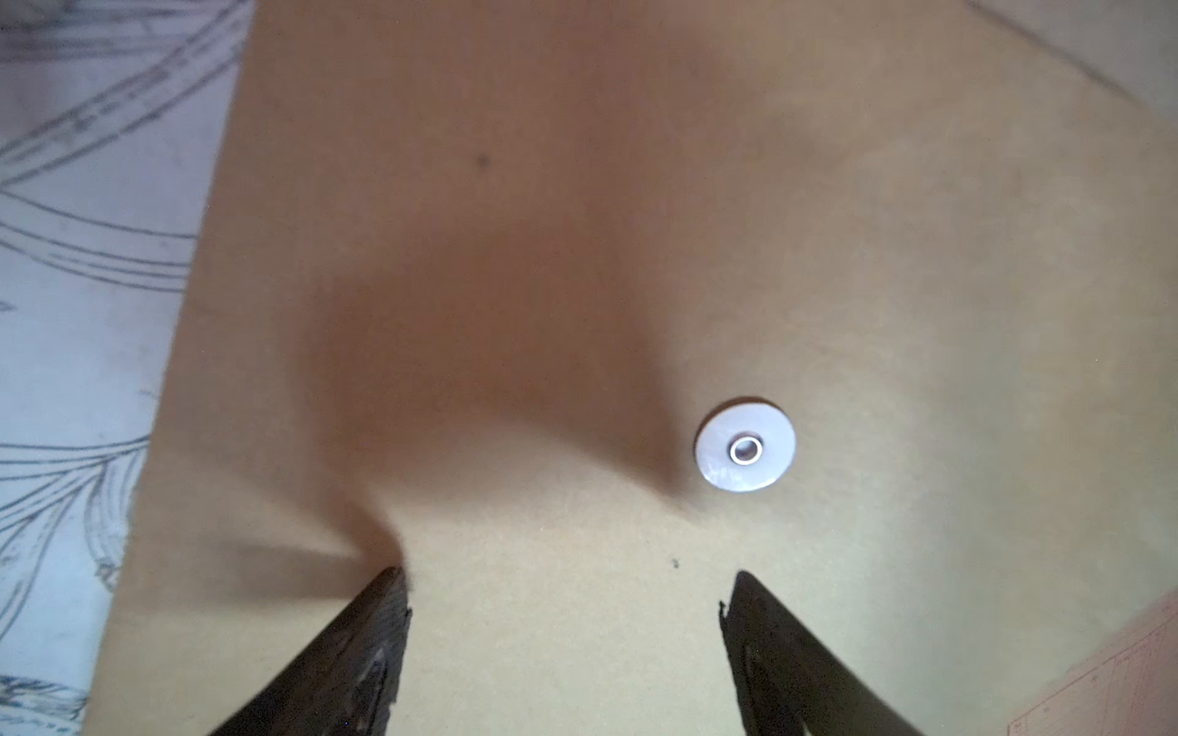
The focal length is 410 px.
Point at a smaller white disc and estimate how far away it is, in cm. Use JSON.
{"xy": [746, 443], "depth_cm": 10.5}
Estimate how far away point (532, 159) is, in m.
0.075
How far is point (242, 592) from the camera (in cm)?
9.0
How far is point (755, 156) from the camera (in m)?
0.081
